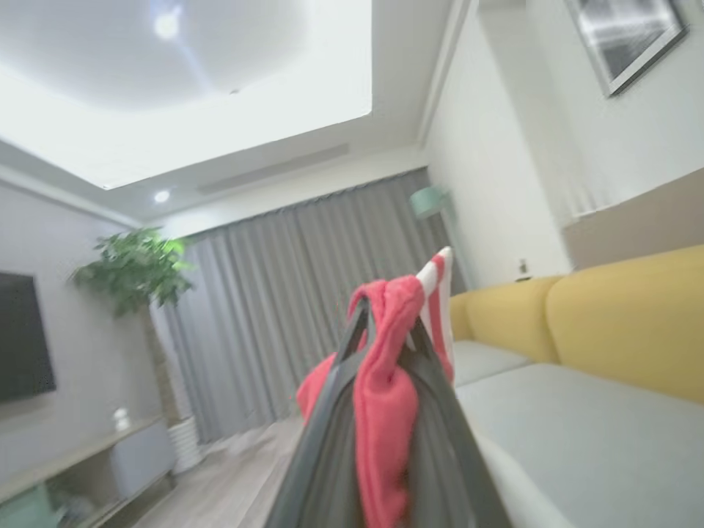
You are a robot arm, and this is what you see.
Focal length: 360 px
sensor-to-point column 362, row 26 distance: 2.1 m
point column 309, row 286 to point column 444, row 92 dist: 2.2 m
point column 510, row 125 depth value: 1.9 m
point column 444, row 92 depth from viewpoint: 2.8 m
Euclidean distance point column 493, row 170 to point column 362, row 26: 1.2 m
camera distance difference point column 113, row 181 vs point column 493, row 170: 0.7 m
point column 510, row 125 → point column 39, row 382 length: 3.0 m
